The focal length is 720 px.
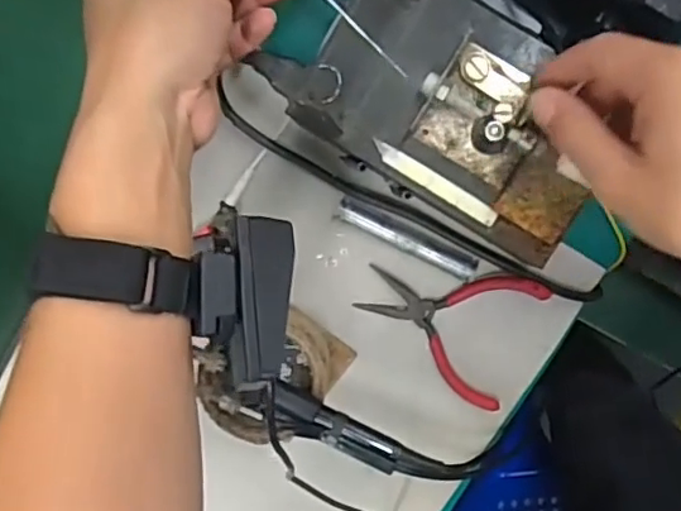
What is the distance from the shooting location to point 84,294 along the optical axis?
0.28 m

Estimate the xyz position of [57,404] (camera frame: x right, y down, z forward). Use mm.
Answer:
(-100, 53, 261)

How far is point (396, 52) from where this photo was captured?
1.365 feet

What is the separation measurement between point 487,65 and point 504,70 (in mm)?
10

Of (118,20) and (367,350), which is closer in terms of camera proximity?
(118,20)

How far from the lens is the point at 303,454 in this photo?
52.2 centimetres

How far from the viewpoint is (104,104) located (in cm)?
28.8

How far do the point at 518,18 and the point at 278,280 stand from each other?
247mm

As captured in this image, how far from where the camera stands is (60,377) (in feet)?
0.87

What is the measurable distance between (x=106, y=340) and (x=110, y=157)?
0.07 m

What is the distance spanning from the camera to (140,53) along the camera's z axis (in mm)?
292

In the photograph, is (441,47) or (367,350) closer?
(441,47)

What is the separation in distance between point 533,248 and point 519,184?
0.04 m

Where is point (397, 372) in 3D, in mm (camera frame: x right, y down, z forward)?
(41, 83, 510)

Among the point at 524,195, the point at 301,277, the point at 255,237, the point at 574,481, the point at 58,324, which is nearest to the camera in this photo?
the point at 58,324

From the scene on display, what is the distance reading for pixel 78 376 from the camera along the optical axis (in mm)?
266

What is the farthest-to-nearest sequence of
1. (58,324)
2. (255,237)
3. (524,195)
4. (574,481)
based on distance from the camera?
(574,481) → (524,195) → (255,237) → (58,324)

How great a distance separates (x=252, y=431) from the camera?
18.71 inches

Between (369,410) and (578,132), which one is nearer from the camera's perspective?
(578,132)

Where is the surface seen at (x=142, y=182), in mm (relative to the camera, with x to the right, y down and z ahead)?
(-78, -29, 289)

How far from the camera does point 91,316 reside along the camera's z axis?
0.900 ft

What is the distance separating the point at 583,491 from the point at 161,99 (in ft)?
1.88

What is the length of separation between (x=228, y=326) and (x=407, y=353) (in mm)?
237
